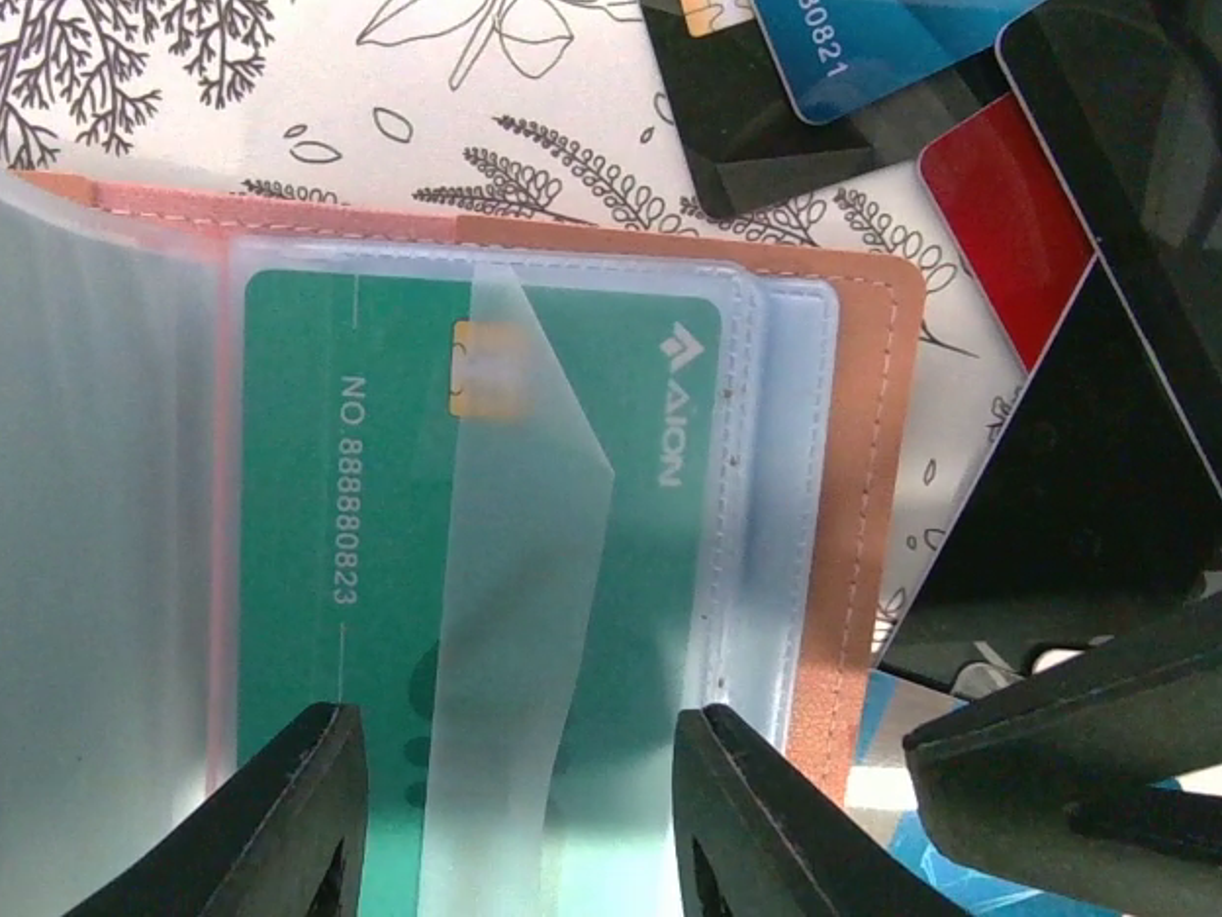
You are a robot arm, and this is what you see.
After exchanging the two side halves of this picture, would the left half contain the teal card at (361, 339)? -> No.
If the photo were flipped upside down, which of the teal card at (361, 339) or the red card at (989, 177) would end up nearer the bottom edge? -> The red card.
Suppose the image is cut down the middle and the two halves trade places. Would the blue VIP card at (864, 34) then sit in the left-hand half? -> Yes.
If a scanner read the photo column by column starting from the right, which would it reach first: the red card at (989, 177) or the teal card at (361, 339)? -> The red card.
